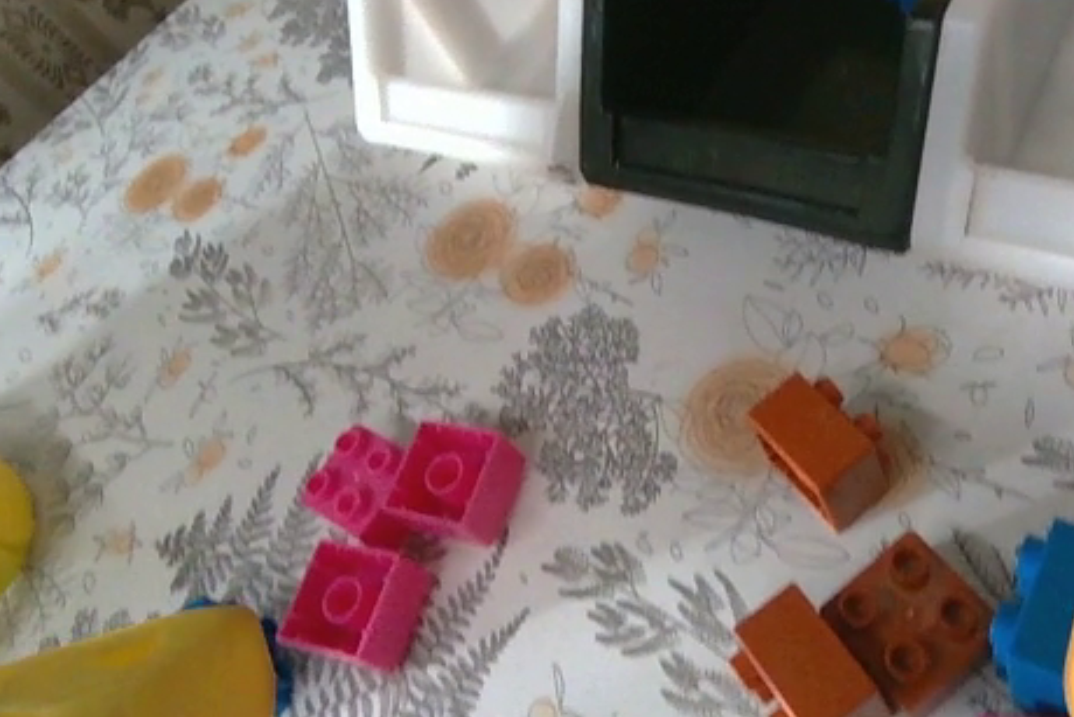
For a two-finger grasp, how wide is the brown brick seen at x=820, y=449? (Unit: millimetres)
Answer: 24
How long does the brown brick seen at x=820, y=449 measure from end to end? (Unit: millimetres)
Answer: 42
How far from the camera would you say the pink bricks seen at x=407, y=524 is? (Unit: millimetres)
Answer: 289
